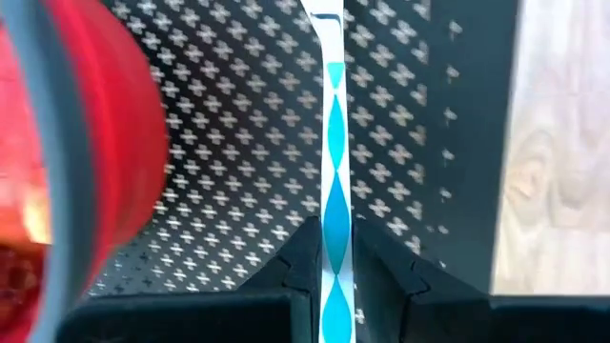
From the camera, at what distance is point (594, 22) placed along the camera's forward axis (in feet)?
0.67

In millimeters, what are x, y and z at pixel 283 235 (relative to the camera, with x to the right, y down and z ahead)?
(-12, 30, 152)

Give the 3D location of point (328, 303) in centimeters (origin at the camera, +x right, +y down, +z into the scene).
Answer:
(0.6, 3.9, 9.3)

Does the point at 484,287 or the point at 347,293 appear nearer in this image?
the point at 347,293

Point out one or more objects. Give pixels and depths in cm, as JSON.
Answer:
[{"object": "white strip", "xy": [335, 204], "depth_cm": 10.0}]

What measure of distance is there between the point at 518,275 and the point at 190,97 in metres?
0.28

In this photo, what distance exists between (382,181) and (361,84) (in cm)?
4.1

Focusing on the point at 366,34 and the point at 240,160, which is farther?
the point at 240,160

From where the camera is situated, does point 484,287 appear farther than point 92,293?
No

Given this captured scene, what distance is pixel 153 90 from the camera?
0.14m

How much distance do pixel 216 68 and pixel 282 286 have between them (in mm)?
115

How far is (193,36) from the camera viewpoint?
5.62 inches

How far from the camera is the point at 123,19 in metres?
0.15

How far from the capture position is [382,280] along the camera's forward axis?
0.07 meters

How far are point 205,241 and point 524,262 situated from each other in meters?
0.24

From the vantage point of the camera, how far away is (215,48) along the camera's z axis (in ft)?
0.46

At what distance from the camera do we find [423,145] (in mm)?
122

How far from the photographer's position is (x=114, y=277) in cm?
19.4
